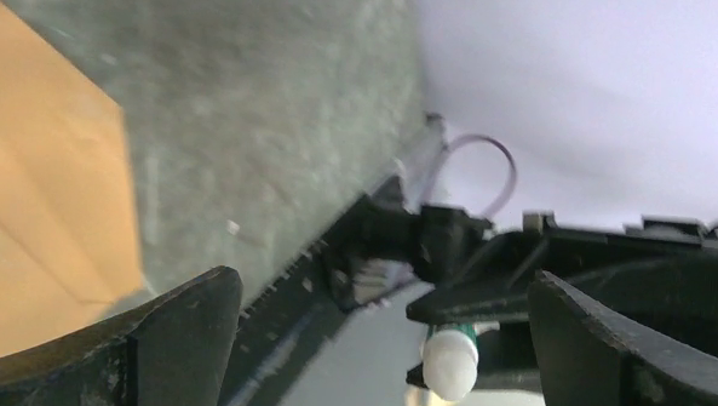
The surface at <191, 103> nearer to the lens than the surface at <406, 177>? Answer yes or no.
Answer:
Yes
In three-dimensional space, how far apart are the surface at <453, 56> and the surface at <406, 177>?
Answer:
Approx. 20.8 cm
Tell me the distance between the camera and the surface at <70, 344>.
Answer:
Approx. 9.3 cm
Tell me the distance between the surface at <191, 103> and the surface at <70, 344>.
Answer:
Approx. 32.1 cm
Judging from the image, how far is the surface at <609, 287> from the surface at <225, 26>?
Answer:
Approx. 34.3 cm
